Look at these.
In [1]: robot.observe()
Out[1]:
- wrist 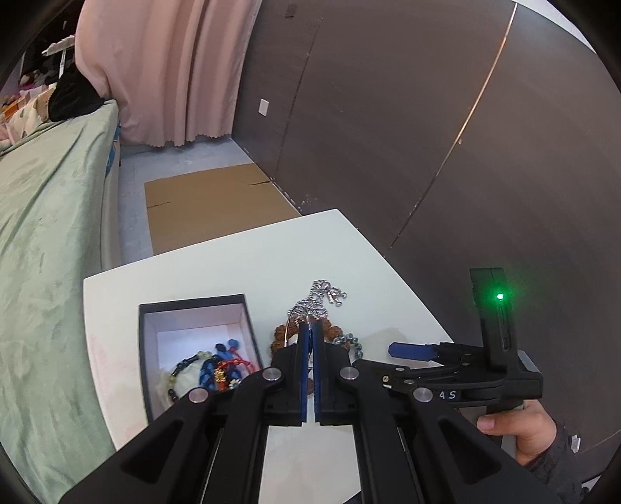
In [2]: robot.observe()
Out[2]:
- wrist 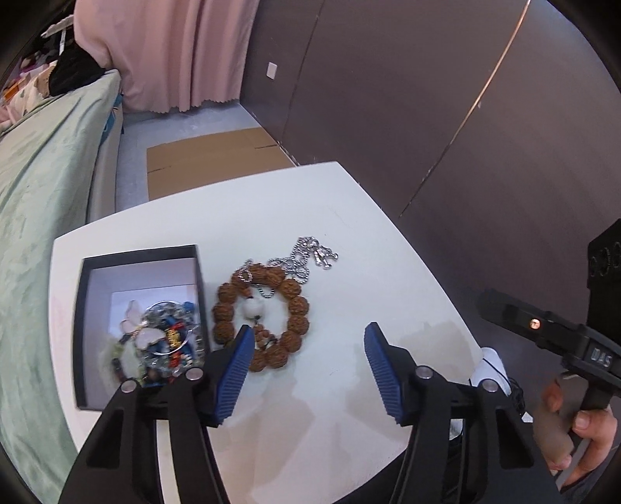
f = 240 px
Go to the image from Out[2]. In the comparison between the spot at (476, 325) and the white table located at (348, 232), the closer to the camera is the white table located at (348, 232).
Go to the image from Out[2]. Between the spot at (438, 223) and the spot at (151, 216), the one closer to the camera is the spot at (151, 216).
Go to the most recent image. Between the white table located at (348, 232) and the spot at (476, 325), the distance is 56.7 centimeters.
